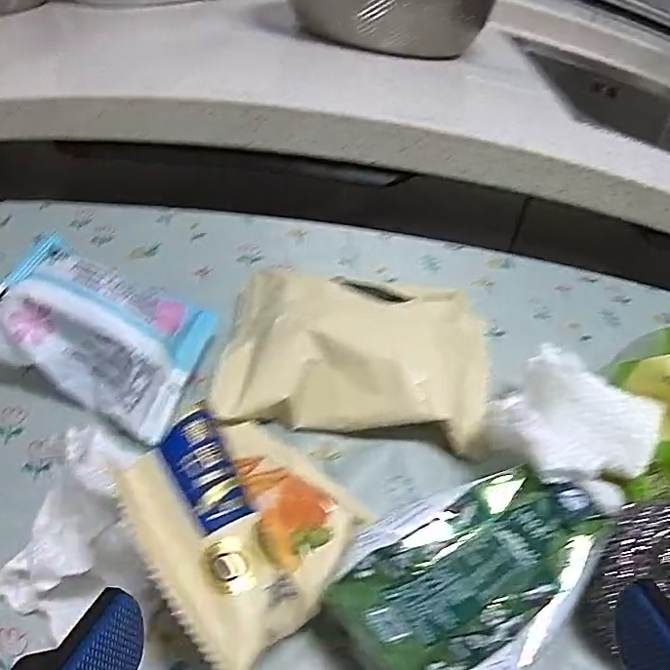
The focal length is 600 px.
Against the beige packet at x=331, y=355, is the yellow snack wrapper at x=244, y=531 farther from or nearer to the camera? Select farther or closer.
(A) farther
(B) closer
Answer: (B) closer
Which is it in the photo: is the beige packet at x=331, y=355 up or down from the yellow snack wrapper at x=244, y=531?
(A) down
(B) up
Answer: (B) up
